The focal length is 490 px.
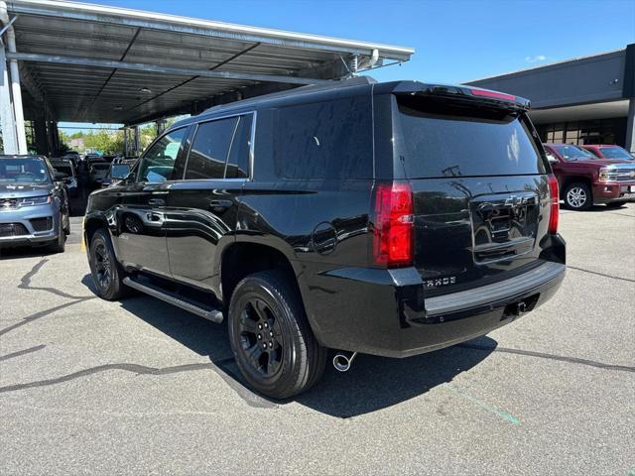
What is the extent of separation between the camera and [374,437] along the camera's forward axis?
2912 millimetres

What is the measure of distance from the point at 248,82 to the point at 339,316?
69.5 ft

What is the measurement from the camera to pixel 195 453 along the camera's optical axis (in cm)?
278

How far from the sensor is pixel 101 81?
22859mm

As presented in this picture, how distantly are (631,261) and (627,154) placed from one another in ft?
31.9

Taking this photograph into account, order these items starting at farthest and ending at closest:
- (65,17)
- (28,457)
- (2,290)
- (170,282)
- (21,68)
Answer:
(21,68), (65,17), (2,290), (170,282), (28,457)

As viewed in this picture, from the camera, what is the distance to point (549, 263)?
3684mm

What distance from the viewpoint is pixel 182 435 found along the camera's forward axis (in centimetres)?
296

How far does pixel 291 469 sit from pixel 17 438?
169 cm

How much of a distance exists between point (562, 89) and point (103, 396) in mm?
25087

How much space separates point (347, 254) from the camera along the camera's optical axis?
2762mm

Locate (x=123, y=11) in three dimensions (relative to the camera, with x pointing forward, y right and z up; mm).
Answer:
(12070, -4744, 5545)

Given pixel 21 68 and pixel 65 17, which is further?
pixel 21 68

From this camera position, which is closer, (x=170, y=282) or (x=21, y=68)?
(x=170, y=282)

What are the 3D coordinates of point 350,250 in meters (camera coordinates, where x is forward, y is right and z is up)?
(2.75, 0.18, -0.07)

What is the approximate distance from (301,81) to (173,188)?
1486 cm

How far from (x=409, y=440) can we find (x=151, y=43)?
15.3 meters

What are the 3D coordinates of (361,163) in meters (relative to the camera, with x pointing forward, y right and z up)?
(2.78, 0.25, 0.42)

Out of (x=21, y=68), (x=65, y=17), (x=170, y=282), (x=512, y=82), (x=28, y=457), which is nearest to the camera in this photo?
(x=28, y=457)

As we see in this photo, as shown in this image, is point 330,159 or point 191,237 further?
point 191,237

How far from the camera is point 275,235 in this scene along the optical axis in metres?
3.13

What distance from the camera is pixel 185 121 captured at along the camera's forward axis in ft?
14.7

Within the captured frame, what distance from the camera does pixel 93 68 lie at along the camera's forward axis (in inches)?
756
